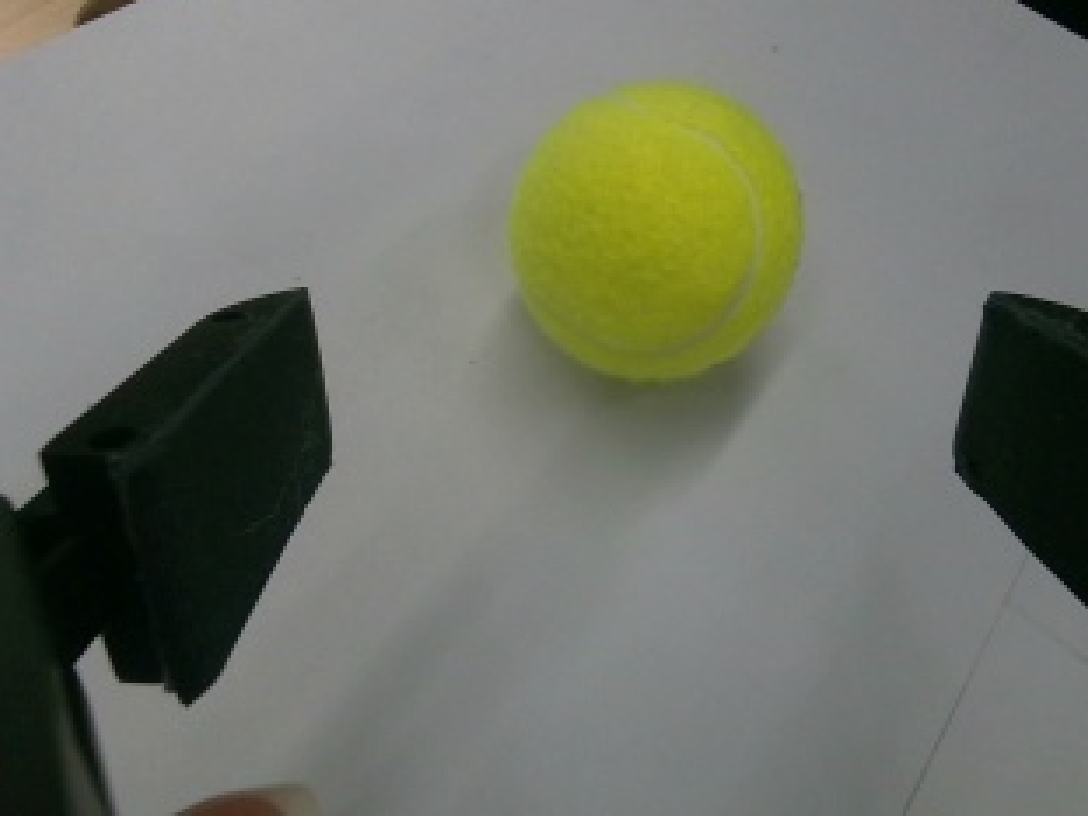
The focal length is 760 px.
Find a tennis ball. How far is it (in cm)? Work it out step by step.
Location: (652, 229)
Edge pixels: (654, 85), (654, 379)
Apparent size = 379 - 85 = 294 px
True size ≈ 6.1 cm
Distance from the camera = focal length × true size / apparent size = 760 × 6.1 / 294 = 15.8 cm
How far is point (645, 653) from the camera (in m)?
0.159
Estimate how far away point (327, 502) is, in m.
0.164
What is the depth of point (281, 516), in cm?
8.7
